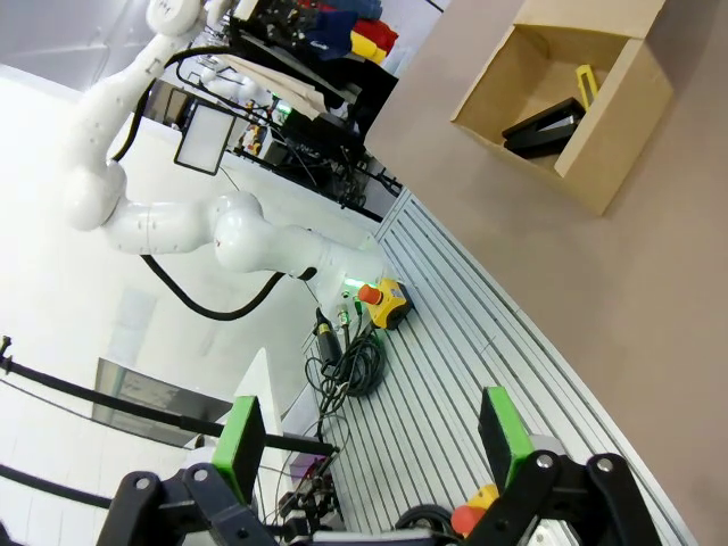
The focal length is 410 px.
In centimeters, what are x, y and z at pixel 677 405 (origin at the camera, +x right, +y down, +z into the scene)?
(26.3, 10.4, 26.6)

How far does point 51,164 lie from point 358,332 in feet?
5.379

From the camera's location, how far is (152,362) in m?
2.129

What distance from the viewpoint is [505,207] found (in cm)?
52.1

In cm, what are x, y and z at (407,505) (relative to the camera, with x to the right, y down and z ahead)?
(7.7, 39.8, 66.2)

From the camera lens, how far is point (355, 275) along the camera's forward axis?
92.8cm

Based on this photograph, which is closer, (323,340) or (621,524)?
(621,524)

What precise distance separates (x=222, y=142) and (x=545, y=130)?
2.875 ft

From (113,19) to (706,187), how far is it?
4.290m

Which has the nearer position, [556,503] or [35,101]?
[556,503]

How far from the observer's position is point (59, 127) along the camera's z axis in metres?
1.383

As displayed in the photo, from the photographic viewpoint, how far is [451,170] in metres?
0.650

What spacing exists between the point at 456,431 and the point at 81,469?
170.9cm

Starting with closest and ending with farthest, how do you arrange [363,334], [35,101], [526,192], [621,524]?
[621,524], [526,192], [363,334], [35,101]

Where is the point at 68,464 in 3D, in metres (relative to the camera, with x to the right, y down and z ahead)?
(-1.316, 0.809, 1.370)

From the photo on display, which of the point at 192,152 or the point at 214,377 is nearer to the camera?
the point at 192,152

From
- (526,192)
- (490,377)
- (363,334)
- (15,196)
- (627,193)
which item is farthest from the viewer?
(15,196)

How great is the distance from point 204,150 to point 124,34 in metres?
3.778

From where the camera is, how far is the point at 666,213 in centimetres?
32.3

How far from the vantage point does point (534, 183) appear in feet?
1.602

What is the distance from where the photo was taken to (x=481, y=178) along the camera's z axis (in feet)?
1.910

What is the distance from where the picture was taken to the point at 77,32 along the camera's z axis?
2.201 meters

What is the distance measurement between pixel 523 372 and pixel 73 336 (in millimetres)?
2282
